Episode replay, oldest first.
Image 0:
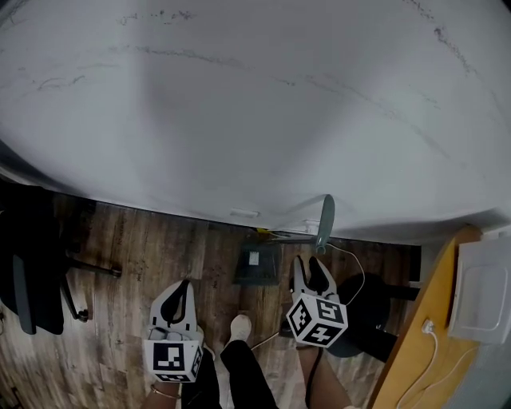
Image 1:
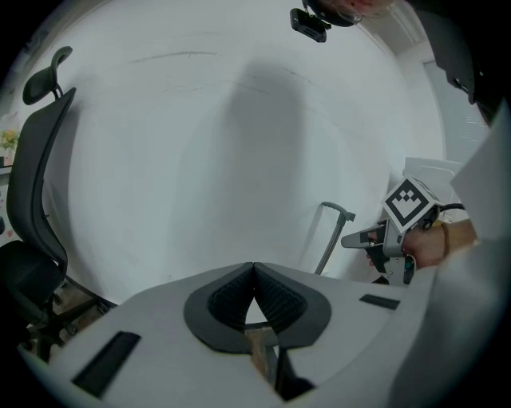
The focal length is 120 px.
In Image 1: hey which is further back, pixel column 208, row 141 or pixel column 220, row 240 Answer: pixel column 220, row 240
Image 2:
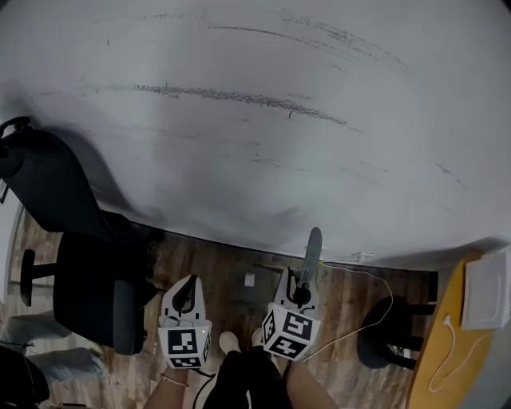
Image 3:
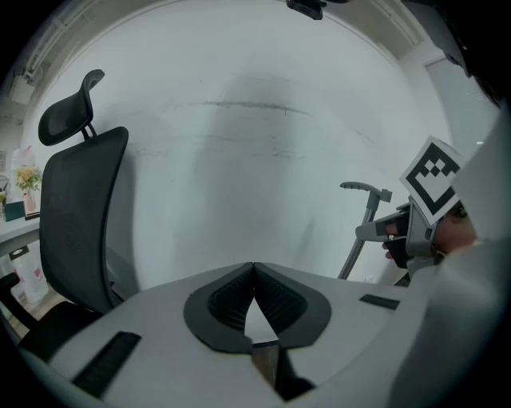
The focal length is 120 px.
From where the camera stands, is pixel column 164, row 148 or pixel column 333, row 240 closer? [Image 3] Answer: pixel column 164, row 148
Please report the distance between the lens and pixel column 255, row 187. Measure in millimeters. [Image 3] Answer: 294 millimeters
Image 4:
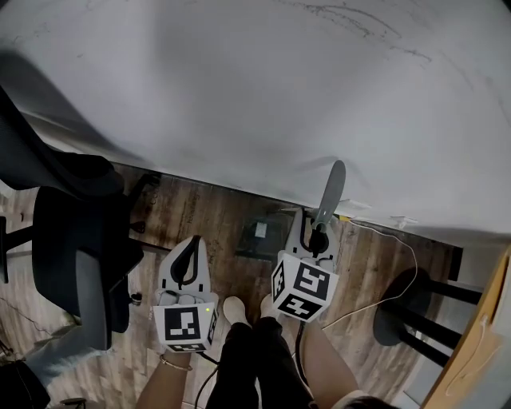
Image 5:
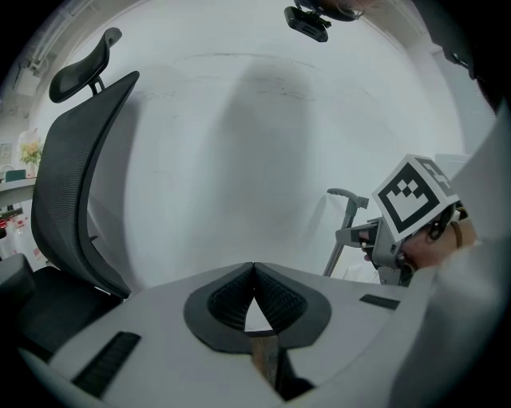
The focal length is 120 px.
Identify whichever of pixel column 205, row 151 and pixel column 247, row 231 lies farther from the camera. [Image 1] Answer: pixel column 247, row 231
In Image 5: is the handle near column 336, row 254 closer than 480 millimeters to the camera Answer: yep
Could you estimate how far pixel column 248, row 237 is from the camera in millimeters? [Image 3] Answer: 310 millimeters
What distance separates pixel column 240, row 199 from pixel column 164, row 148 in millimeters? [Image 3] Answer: 238 millimeters
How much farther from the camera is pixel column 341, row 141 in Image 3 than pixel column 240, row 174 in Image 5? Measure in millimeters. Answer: 47 millimeters
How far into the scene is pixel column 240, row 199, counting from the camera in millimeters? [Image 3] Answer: 293 millimeters
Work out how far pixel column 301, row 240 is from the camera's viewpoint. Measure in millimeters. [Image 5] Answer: 303 millimeters
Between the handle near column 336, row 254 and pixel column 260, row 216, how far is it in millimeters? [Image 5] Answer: 185 millimeters
